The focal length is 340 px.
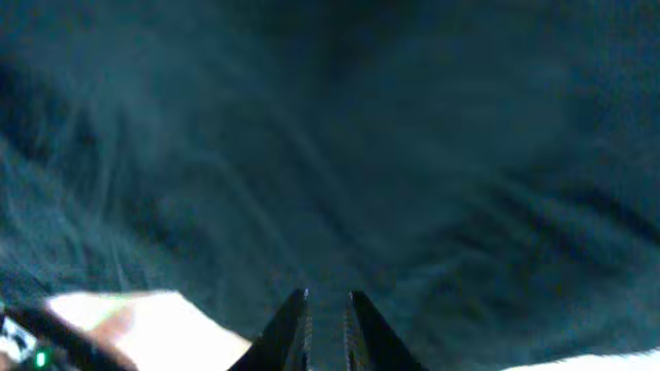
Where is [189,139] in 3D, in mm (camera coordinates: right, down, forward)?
(-87, -28, 210)

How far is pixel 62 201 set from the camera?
0.990ft

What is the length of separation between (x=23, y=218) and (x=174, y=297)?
0.193 meters

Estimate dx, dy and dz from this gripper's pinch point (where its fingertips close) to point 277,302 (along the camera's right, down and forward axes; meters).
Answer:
(-0.035, 0.050, 0.144)

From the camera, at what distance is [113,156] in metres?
0.248

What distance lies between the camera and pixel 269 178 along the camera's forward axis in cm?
19.7

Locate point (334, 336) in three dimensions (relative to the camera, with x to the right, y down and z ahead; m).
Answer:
(0.005, 0.104, 0.228)

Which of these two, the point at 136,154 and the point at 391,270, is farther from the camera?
the point at 136,154

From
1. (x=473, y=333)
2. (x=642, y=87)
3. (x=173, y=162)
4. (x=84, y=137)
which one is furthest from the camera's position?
(x=84, y=137)

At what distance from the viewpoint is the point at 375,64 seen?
14.8cm

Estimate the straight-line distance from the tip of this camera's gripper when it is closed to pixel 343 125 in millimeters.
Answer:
96

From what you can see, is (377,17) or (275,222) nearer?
(377,17)

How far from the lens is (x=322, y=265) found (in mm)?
206

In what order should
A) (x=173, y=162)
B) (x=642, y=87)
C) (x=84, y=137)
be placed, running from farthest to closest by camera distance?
(x=84, y=137) > (x=173, y=162) > (x=642, y=87)

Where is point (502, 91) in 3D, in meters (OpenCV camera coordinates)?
(0.070, -0.037, 0.133)

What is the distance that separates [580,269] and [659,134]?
6.3cm

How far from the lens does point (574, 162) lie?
0.132 meters

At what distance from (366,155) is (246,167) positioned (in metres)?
0.076

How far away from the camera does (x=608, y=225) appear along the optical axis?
13.6 cm

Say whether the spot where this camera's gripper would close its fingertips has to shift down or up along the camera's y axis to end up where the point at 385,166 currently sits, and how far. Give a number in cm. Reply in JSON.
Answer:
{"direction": "up", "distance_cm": 4.4}

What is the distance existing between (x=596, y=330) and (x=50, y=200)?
0.417m

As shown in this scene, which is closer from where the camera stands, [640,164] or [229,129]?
[640,164]

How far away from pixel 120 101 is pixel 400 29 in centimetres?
18.9

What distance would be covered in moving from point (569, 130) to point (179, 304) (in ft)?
1.002

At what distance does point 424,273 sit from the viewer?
180 mm

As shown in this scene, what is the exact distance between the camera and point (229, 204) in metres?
0.219

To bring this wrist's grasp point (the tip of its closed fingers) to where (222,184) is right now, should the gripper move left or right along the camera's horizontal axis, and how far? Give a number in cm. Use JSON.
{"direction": "left", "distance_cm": 6.7}
